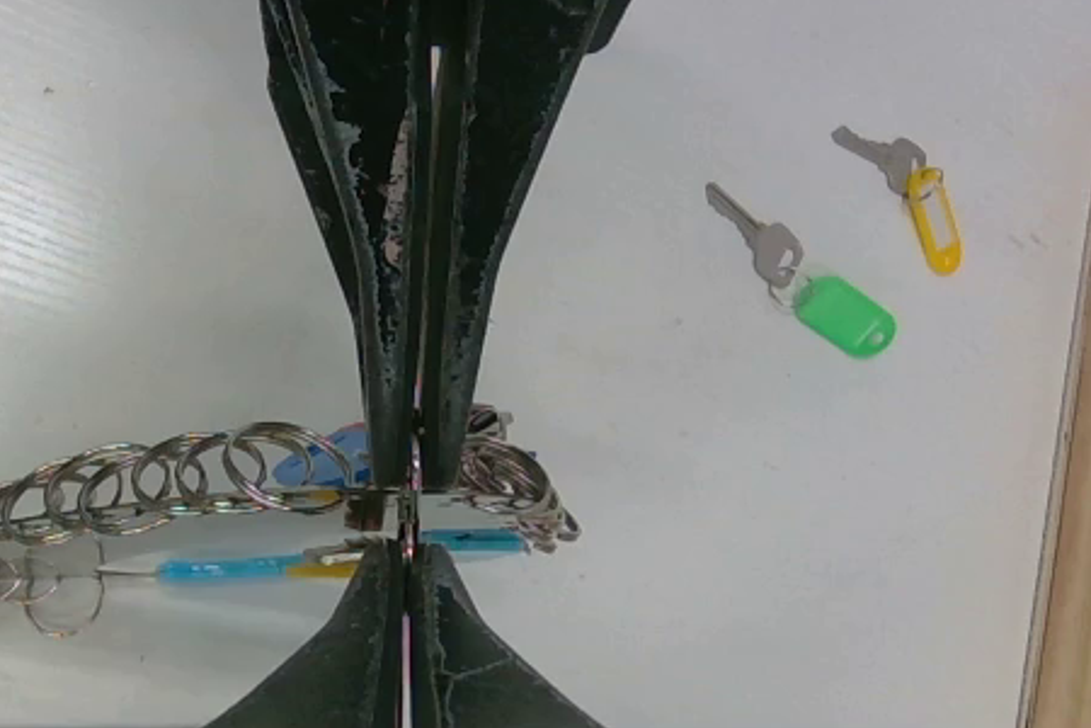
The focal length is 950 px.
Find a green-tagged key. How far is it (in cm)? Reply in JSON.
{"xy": [835, 306], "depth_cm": 38.0}
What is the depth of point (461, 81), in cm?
11.4
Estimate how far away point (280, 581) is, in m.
0.30
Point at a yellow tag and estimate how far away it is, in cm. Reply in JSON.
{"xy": [924, 185], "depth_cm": 40.9}
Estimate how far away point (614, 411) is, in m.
0.35
